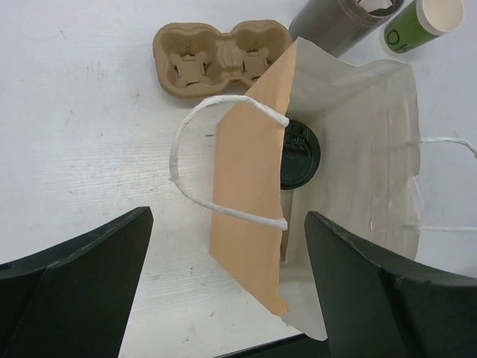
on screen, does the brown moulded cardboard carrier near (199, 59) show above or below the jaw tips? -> above
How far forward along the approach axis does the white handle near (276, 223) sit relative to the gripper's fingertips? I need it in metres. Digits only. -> 0.024
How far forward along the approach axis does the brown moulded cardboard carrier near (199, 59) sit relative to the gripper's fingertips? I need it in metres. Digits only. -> 0.354
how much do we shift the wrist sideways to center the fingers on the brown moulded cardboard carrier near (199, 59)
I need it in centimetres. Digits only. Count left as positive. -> 5.9
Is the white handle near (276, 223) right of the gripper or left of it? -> right
